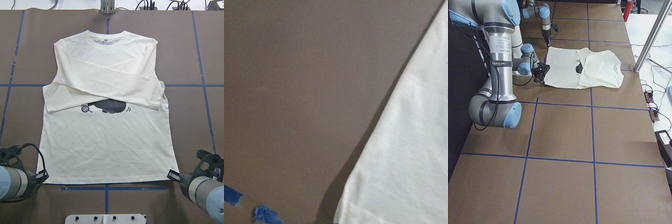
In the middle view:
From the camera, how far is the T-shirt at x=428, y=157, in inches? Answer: 6.9 in
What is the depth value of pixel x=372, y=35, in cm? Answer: 17.5 cm
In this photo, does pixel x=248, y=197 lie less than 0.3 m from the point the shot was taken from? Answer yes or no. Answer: yes
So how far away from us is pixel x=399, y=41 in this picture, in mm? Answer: 176 mm
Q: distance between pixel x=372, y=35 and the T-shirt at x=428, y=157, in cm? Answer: 9.9 cm
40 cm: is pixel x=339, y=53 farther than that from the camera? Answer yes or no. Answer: no
